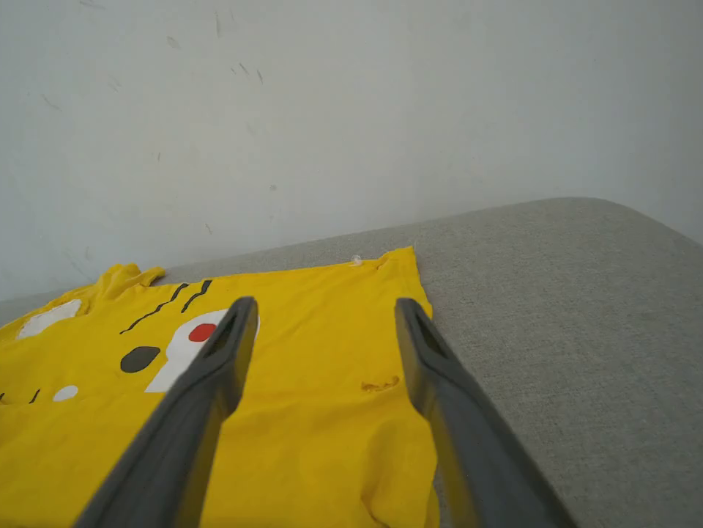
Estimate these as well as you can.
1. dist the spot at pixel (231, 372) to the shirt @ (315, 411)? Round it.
Approximately 16 cm.
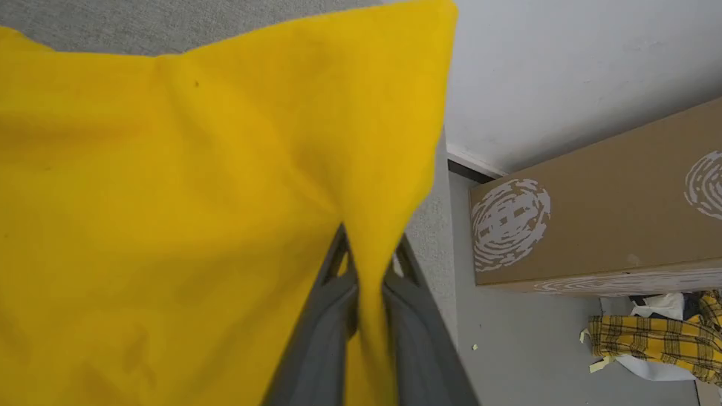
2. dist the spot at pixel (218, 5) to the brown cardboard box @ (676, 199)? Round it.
Approximately 64 cm.
